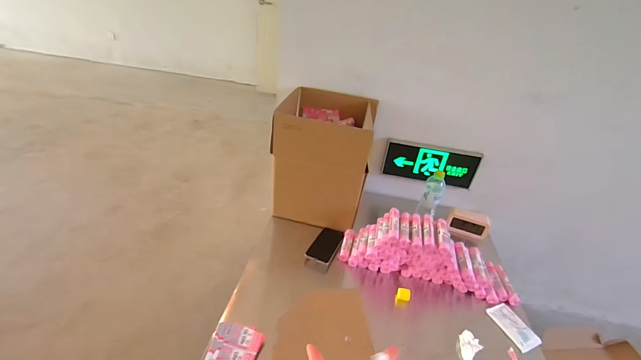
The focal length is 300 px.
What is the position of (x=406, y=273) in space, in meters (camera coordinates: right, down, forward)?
(0.264, 0.287, 0.910)

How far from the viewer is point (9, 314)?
1.14m

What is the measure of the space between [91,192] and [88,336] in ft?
3.59

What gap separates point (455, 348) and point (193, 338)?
0.92 metres

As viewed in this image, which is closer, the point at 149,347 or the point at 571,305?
the point at 149,347

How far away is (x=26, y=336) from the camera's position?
111.3cm

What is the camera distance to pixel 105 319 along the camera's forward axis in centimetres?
125.8

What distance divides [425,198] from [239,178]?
130.8 cm

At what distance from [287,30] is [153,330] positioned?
1231 mm

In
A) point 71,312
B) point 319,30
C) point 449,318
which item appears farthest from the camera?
point 71,312

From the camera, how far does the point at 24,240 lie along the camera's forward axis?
5.085 ft

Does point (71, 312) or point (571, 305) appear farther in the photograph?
point (571, 305)

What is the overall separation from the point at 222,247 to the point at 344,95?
100.1 cm

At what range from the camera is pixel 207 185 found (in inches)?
78.18

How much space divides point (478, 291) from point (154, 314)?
47.72 inches

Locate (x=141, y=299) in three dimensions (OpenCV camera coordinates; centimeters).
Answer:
(-81.3, 54.3, 134.3)

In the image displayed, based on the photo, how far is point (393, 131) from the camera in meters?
1.11

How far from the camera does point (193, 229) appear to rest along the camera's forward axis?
5.462ft

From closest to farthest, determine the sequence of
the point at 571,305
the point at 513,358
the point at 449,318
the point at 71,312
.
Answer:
the point at 513,358 → the point at 449,318 → the point at 71,312 → the point at 571,305

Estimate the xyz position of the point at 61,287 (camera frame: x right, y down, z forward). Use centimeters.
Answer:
(-111.7, 46.6, 127.5)

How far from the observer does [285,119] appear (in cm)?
85.5

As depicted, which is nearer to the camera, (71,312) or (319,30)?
(319,30)

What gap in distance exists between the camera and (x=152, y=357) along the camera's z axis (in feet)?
3.49
